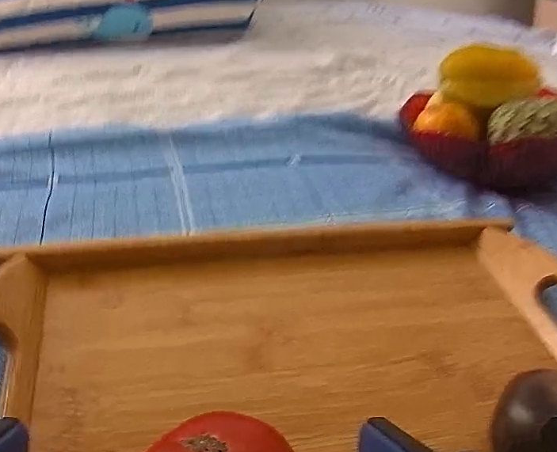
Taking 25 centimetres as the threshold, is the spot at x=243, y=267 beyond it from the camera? Yes.
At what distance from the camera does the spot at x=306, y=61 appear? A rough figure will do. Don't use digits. Ninety-four centimetres.
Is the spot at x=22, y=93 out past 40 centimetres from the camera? Yes.
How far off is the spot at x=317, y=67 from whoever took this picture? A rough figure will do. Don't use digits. Ninety centimetres.
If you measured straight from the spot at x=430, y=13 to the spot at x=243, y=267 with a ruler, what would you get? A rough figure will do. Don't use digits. One hundred thirty-three centimetres.
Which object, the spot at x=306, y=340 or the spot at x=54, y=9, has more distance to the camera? The spot at x=54, y=9.
